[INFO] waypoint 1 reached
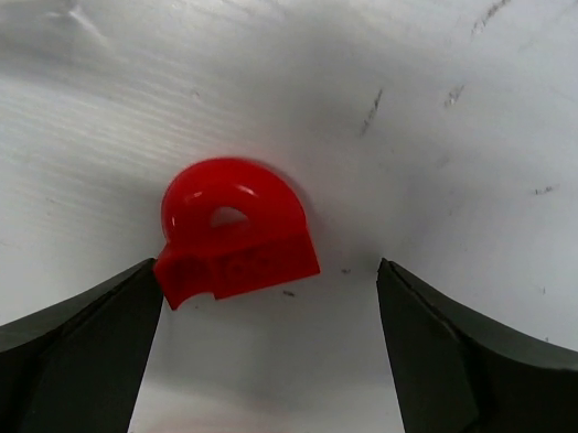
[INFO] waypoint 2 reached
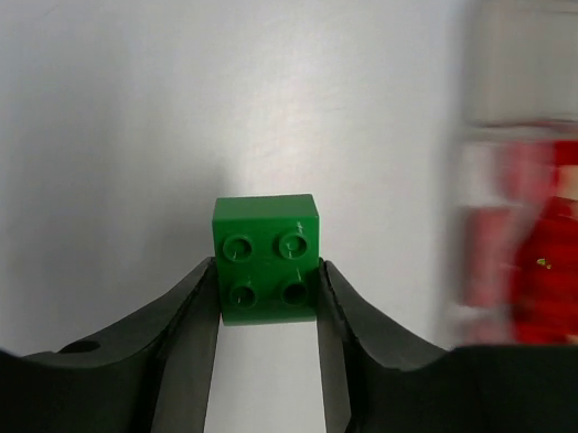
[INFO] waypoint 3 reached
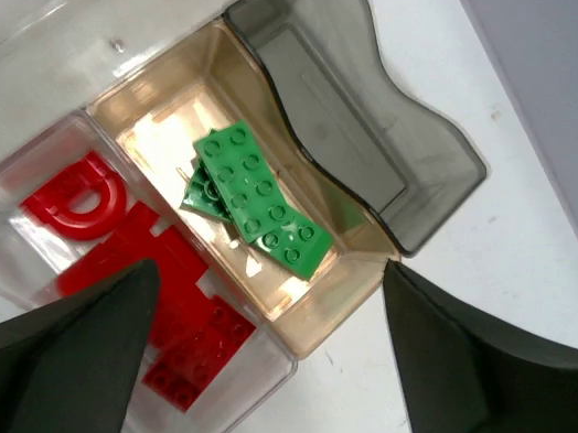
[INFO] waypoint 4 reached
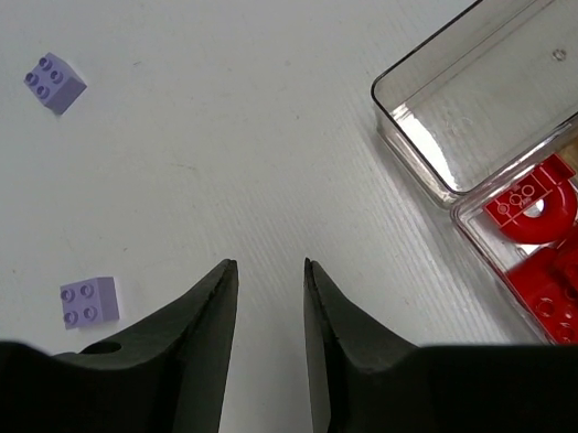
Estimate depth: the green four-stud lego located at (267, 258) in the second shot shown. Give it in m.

0.135m.

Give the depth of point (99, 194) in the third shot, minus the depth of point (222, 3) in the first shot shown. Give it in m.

0.123m.

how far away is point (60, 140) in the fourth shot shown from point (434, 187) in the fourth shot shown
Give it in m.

0.288m.

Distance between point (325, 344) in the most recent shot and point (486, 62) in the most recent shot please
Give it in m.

0.257m.

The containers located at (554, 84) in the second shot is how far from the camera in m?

0.266m.

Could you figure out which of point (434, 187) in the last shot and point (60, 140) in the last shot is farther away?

Point (60, 140) in the last shot.

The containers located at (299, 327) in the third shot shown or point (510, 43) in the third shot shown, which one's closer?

The containers located at (299, 327) in the third shot shown.

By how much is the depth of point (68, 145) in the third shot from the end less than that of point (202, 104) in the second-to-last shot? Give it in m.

0.062m.

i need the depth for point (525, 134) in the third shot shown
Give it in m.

0.344m.

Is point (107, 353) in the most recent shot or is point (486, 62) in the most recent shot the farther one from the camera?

Point (486, 62) in the most recent shot.

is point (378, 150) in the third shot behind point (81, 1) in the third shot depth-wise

Yes.

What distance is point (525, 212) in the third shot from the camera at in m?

0.342m.

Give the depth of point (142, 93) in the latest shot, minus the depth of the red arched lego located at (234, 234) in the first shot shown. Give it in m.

0.199m.

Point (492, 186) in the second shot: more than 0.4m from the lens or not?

No.

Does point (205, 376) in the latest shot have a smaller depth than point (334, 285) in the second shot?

Yes.

